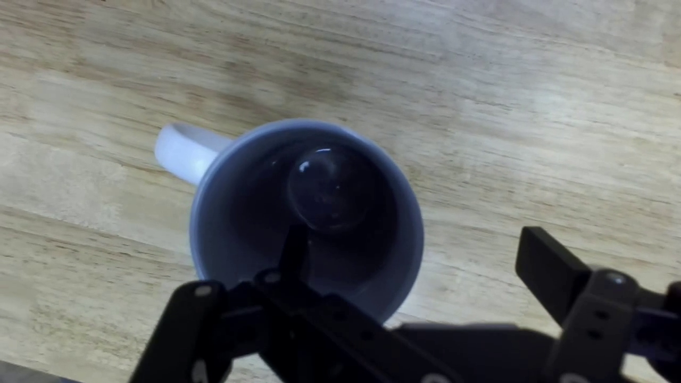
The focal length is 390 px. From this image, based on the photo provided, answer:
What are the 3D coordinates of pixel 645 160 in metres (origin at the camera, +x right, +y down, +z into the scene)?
(0.196, -0.021, 0.252)

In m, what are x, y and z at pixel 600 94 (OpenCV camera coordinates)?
(0.163, -0.063, 0.247)

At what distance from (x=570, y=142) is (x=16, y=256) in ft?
1.289

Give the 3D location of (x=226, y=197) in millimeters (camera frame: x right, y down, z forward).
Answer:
(-49, 1, 165)

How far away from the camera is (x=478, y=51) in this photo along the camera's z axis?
247 mm

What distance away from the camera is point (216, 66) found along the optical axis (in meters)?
0.256

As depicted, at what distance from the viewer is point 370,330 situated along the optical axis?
0.087m

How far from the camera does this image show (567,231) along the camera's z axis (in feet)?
0.860

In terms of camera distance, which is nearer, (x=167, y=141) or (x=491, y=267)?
(x=167, y=141)

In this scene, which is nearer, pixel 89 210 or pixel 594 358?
pixel 594 358

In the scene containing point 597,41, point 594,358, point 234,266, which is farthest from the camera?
point 597,41

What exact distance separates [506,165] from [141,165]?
9.71 inches

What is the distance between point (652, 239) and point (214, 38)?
0.318 meters

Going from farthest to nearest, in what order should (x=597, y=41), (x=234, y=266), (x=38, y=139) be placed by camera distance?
(x=38, y=139) > (x=597, y=41) > (x=234, y=266)

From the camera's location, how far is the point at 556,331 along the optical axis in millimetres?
275

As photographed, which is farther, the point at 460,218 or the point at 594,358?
the point at 460,218

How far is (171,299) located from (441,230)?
197 mm

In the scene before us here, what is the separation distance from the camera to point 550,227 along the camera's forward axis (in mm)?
262

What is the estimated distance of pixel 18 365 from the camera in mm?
298

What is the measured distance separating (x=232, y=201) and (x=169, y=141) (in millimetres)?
36

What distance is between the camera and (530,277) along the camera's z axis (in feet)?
0.493

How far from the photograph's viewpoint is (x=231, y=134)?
26.3 cm

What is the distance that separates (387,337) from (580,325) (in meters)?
0.044
